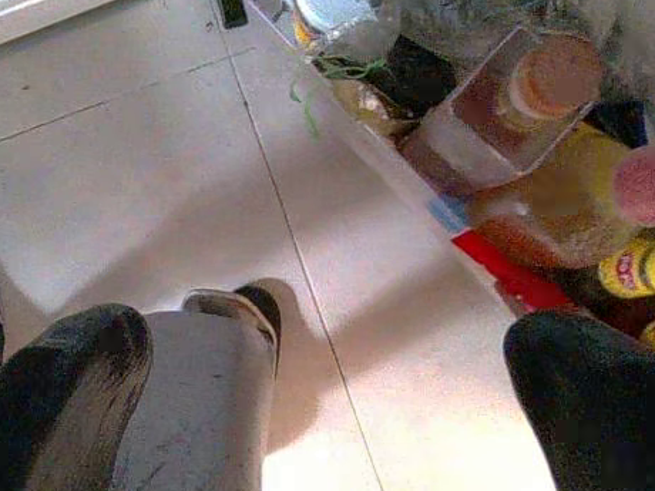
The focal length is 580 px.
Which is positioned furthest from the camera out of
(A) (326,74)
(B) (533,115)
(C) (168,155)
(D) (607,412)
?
(C) (168,155)

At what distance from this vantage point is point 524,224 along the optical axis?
34.0 centimetres

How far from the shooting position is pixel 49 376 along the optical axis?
68 mm

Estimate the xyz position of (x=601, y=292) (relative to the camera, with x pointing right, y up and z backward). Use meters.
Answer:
(0.171, -0.030, -0.374)

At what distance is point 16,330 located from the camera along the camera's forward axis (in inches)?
24.15

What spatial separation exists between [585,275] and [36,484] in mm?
366

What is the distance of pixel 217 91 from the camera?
625 mm

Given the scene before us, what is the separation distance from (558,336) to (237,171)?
0.565 meters

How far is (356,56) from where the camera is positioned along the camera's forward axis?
15.22 inches

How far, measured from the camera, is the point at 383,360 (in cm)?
64.4

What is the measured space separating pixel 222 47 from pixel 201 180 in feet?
0.468

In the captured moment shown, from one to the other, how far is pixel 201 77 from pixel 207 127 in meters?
0.053

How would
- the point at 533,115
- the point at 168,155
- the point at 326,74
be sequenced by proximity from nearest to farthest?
the point at 533,115, the point at 326,74, the point at 168,155

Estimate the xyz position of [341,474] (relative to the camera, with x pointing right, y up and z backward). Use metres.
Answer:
(0.015, -0.259, -0.641)

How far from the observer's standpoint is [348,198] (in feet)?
2.093

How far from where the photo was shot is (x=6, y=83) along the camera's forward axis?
23.81 inches

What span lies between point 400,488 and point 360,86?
45.9 centimetres

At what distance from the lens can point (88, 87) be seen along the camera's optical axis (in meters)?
0.614

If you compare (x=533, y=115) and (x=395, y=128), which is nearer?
(x=533, y=115)

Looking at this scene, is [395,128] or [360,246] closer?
[395,128]

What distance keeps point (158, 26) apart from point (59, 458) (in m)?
0.627

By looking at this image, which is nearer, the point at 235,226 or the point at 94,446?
the point at 94,446

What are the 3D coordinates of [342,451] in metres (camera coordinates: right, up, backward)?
(0.017, -0.233, -0.642)
